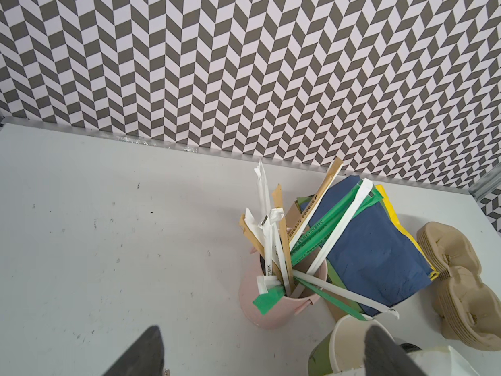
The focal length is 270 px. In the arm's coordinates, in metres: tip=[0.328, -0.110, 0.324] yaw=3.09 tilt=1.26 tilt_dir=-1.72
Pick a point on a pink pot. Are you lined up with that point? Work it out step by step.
Pink pot: at (289, 306)
Spot straight below the gripper: below the picture
Error right in the picture ≈ 0.110 m
Error up in the picture ≈ 0.100 m
Picture right, in the arm's axes = (cos(yaw), sin(yaw)) = (cos(3.09), sin(3.09)) = (-0.999, 0.052)
Picture up, in the arm's axes = (-sin(yaw), cos(yaw)) = (-0.052, -0.999)
Move = error right × picture right + error up × picture up = 0.110 × (-0.999, 0.052) + 0.100 × (-0.052, -0.999) = (-0.115, -0.094) m
Target = tip + move = (0.328, -0.110) + (-0.115, -0.094) = (0.213, -0.204) m
Distance to move = √((-0.115)² + (-0.094)²) = 0.149 m
Lined up (within 0.02 m)? 0.149 ≥ 0.02, so no
